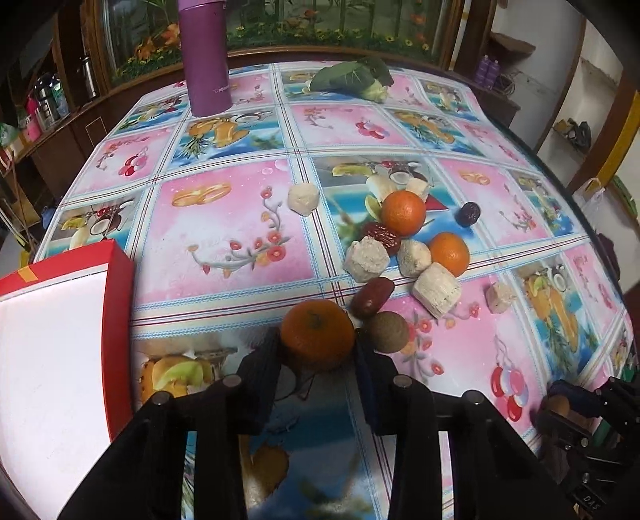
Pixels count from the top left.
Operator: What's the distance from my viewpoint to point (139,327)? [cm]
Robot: 12.2 centimetres
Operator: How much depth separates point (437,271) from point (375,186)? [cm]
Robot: 6.9 centimetres
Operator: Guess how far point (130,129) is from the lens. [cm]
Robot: 25.3 centimetres
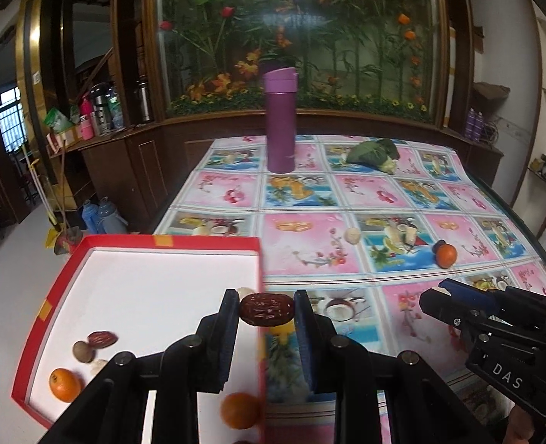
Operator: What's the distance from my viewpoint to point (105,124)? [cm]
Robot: 125.7 centimetres
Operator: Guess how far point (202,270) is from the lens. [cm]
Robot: 26.7 centimetres
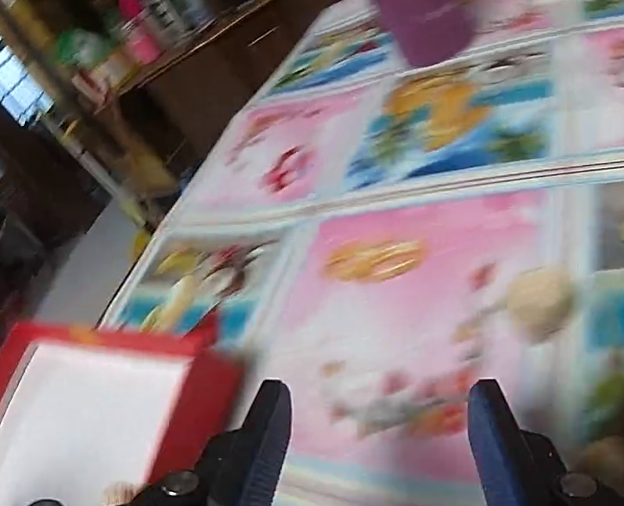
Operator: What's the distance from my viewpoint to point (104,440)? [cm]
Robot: 23.3 centimetres
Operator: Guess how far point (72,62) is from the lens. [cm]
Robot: 164.4 centimetres
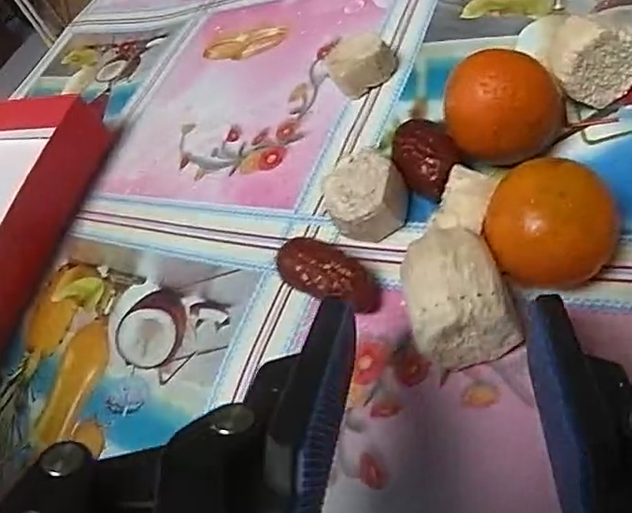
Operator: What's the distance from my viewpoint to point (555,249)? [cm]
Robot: 11.8 centimetres
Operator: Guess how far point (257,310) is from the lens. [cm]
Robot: 17.4 centimetres
